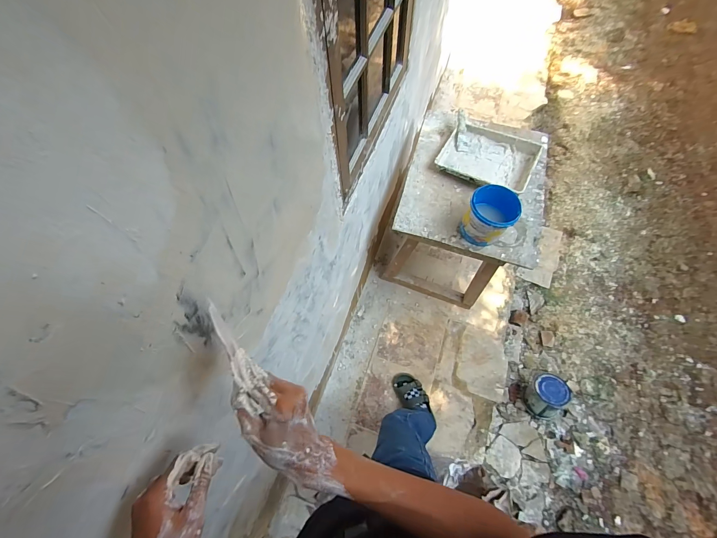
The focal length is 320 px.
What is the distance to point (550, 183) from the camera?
2151 mm

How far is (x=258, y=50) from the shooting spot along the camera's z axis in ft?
1.171

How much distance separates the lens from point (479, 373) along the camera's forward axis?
149.0cm

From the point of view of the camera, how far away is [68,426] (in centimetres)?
27.1

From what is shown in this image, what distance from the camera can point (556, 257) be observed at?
1.889 m

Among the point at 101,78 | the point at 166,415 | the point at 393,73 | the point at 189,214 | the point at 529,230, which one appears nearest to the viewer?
the point at 101,78

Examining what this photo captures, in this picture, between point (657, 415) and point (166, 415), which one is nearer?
point (166, 415)

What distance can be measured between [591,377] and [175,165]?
200.7cm

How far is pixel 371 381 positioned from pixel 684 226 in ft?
7.384

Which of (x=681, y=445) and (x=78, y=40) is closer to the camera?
(x=78, y=40)

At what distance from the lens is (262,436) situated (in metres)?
0.322

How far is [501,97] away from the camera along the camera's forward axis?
2323mm

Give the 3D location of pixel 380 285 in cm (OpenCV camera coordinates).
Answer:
(11.3, 8.8, 164.6)

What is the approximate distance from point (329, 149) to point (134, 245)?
0.476 m

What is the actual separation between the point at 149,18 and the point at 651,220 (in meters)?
2.728

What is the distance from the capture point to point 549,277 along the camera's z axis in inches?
72.03

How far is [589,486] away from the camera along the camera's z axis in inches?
56.42

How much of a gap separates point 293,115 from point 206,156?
0.189 meters

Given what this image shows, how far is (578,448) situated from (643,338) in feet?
2.411

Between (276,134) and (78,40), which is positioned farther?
(276,134)

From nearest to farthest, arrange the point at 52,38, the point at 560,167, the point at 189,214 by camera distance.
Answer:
1. the point at 52,38
2. the point at 189,214
3. the point at 560,167

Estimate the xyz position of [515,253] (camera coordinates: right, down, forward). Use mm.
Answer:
(573, -56, 1155)

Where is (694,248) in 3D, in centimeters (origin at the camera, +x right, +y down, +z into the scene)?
(208.0, -12.5, 195.6)
